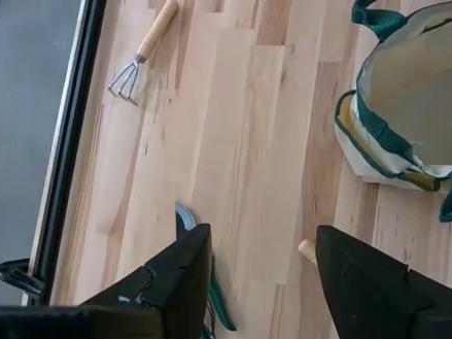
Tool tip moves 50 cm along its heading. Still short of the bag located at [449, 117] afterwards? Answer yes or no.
No

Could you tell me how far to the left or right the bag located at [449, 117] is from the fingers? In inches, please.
right: 9.2

